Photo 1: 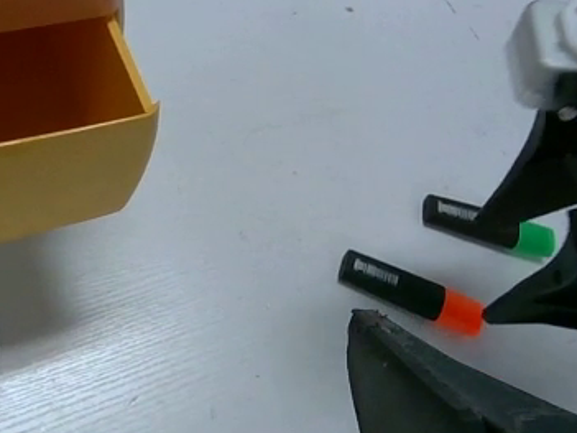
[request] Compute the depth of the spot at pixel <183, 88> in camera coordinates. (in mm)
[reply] Approximately 483mm.
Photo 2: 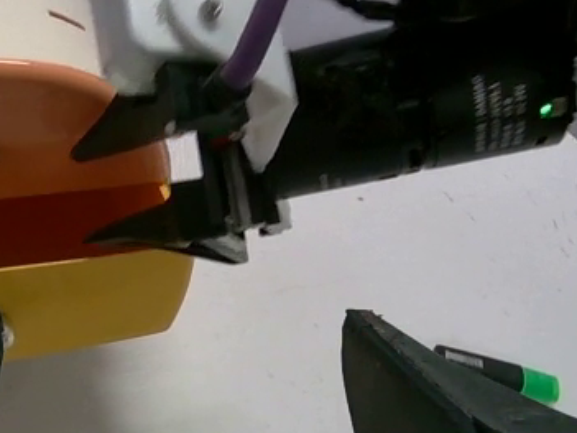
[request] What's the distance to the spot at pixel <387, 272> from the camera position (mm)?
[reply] Approximately 636mm.
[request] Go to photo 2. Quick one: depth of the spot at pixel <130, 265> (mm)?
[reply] Approximately 337mm.
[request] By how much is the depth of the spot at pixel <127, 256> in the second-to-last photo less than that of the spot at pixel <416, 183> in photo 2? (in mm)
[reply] 348mm.
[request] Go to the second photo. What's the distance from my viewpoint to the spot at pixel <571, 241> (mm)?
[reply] Approximately 760mm.
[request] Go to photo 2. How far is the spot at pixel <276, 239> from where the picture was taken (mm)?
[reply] Approximately 623mm.
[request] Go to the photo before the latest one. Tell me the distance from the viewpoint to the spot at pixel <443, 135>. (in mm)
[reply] Approximately 561mm.
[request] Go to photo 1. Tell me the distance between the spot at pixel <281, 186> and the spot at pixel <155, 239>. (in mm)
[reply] Approximately 107mm.
